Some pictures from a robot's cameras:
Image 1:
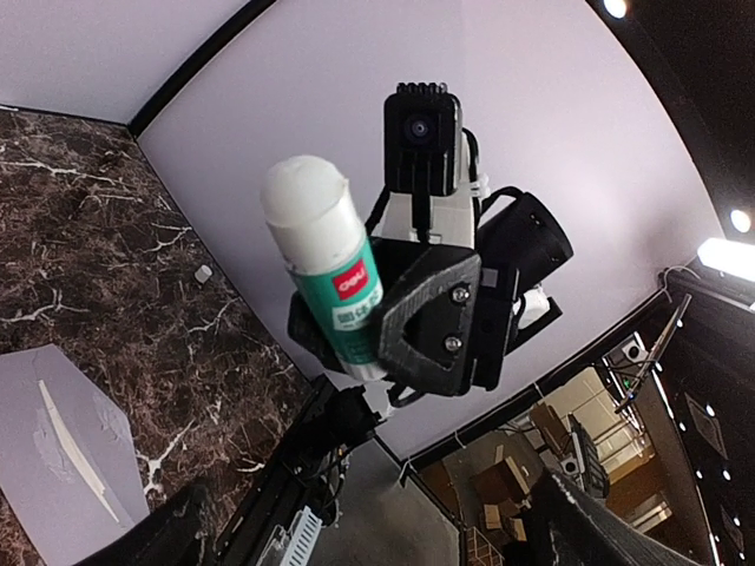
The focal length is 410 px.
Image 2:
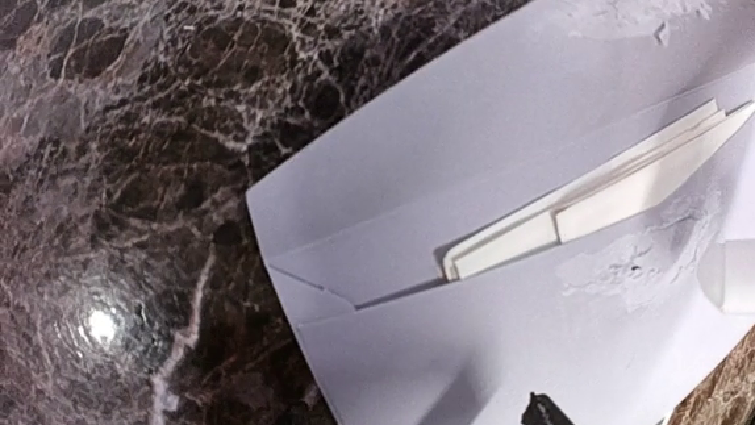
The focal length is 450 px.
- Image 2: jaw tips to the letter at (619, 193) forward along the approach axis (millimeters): 47
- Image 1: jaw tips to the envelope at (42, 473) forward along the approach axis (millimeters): 101
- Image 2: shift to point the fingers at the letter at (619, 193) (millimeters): right by 58, up by 34
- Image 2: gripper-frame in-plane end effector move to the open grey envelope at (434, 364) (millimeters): right by 4, up by 4
